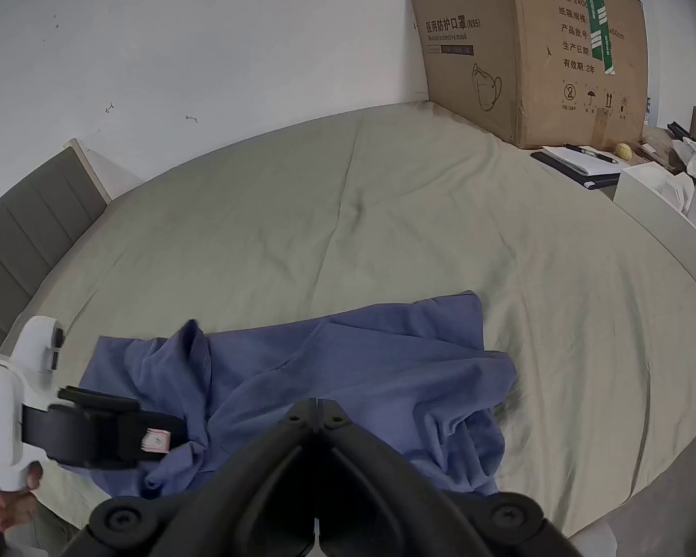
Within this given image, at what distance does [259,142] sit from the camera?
0.866 metres

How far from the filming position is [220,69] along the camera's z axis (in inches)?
30.59

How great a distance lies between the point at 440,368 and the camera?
196mm

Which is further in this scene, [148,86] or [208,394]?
[148,86]

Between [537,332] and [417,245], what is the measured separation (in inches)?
6.61

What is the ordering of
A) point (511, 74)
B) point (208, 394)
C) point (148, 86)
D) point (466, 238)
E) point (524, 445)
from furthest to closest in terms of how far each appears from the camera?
1. point (148, 86)
2. point (511, 74)
3. point (466, 238)
4. point (208, 394)
5. point (524, 445)

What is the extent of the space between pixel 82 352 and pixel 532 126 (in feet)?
3.162

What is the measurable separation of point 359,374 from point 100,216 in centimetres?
128.5

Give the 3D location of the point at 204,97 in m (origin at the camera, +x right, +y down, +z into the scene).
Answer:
(-0.528, -0.708, 0.835)

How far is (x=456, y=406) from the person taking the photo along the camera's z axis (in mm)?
178

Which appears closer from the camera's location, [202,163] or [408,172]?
[408,172]

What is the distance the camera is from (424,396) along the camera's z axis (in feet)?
0.616

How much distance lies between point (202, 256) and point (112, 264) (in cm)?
29.7

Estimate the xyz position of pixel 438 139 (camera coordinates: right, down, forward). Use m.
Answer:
(0.216, -0.321, 0.585)

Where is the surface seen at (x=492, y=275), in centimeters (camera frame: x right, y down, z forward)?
(15.6, -0.4, 27.8)

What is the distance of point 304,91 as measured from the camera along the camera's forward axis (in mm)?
898

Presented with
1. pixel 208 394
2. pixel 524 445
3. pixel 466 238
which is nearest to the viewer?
pixel 524 445

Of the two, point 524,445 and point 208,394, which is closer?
point 524,445

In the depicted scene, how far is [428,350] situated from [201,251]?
1.228 ft

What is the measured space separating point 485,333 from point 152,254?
54.9 cm

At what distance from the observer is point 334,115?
939 millimetres

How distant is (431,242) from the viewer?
1.085 ft

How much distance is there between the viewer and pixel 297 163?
1.988 ft
